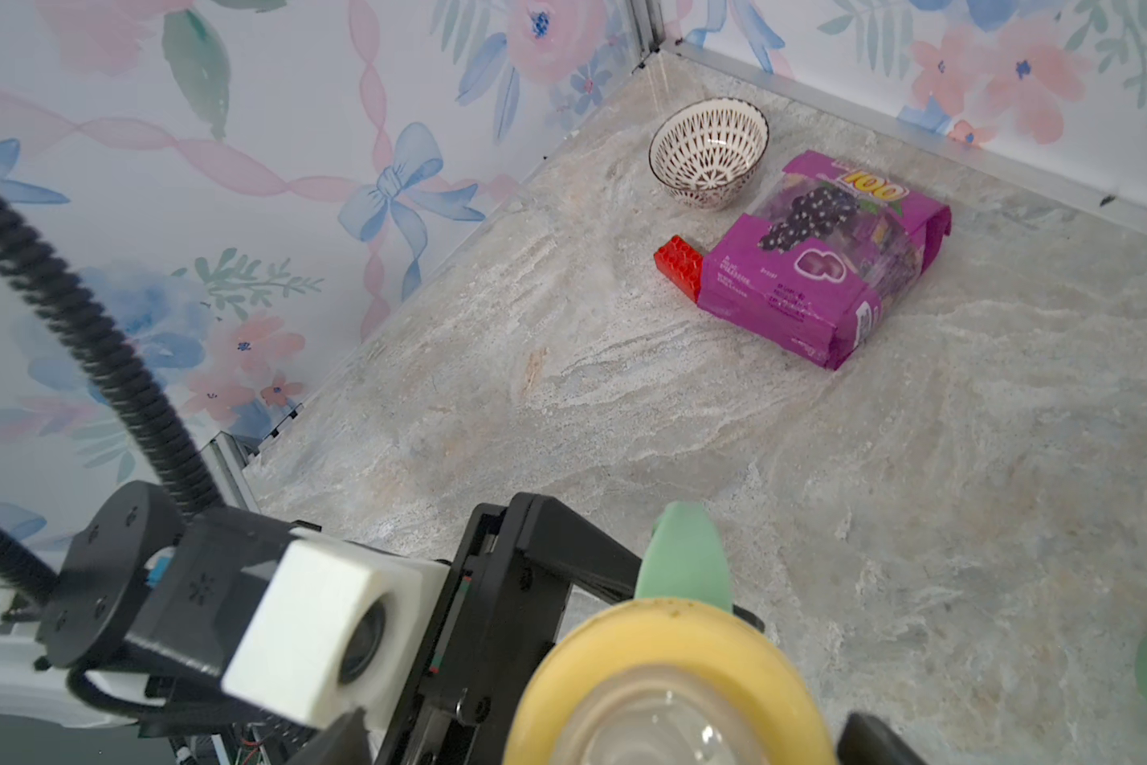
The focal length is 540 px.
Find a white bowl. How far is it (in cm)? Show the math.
Location: (709, 150)
Edges: (671, 116), (749, 178)
Apparent span = sqrt((749 - 671)**2 + (178 - 116)**2) = 100 px
Actual span ~ 10.0 cm
Distance from the camera = focal length * actual span / apparent span = 540 * 10.0 / 100 = 54.0 cm
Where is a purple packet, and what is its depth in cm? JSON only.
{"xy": [823, 260], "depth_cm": 41.8}
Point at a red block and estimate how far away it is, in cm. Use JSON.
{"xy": [677, 260], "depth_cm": 52.3}
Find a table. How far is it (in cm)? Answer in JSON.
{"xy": [965, 472], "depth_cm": 40.0}
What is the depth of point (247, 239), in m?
0.56
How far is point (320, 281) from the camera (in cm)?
63.0
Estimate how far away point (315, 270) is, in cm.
61.9
